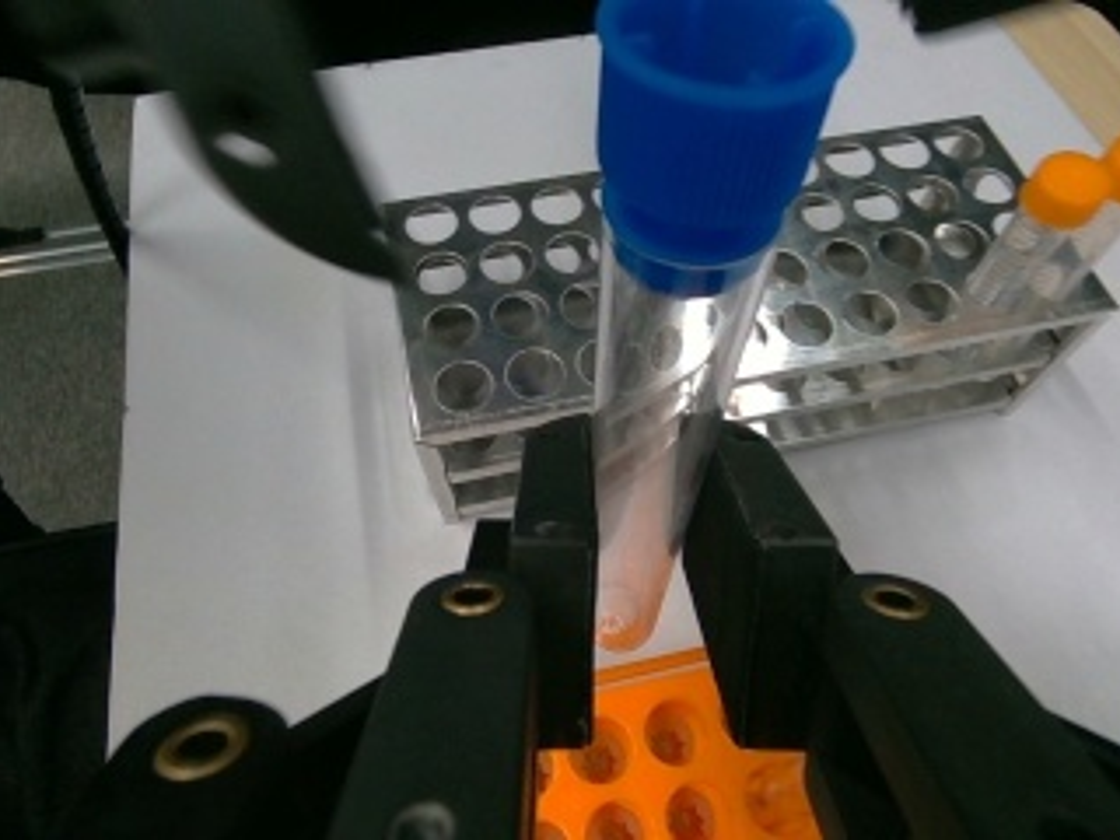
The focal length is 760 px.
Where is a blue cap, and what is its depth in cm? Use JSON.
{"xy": [750, 43], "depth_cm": 4.7}
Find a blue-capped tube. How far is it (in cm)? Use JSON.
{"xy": [729, 148], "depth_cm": 4.5}
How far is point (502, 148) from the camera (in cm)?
39.7
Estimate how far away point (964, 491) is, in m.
0.306
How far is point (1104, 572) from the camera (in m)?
0.290
